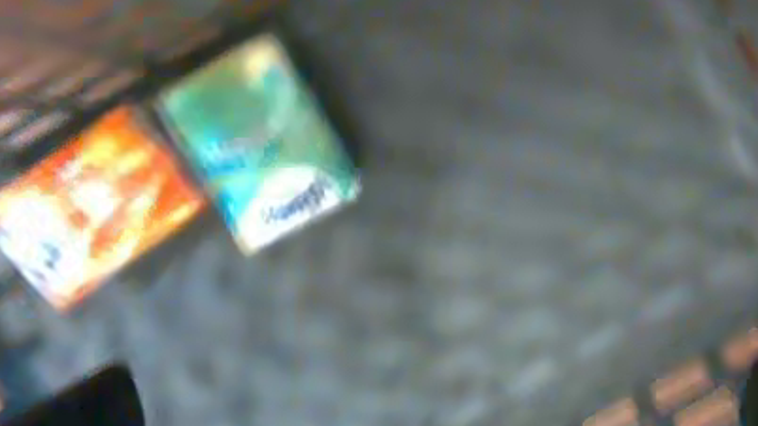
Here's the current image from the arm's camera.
To push the orange pack at pixel column 102, row 200 closer to the teal packet at pixel column 242, row 115, which way in the camera image should the gripper shove it, right or left?
A: right
B: left
A
Suppose the teal packet at pixel column 242, row 115 gets flicked horizontally so it leaves the picture as soon as possible. Does it go right or left?
A: left
B: right
A
If you read the photo like a line of Hebrew text, does the orange pack at pixel column 102, row 200 come before or after the middle?
A: after
B: before
A
